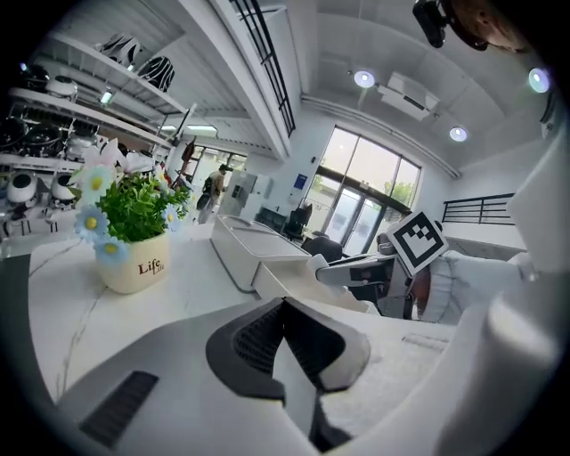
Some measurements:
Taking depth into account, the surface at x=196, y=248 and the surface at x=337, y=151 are 468.7 cm apart.
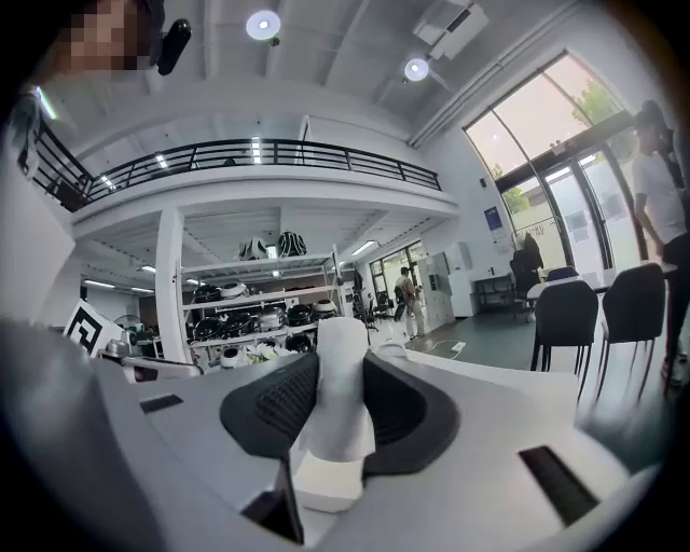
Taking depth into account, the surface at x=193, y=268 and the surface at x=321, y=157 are 255.5 cm apart.
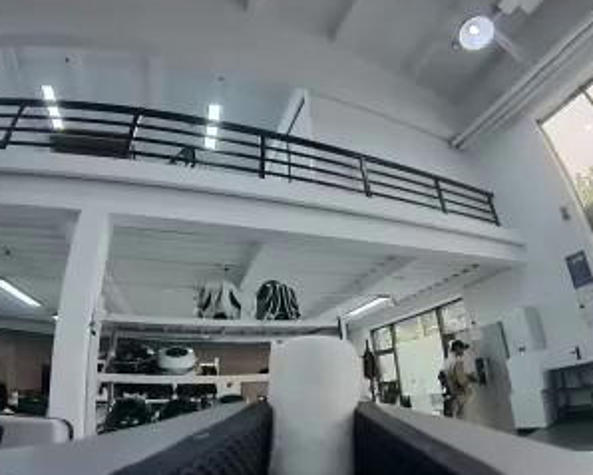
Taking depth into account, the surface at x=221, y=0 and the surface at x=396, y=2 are 259.6 cm apart.
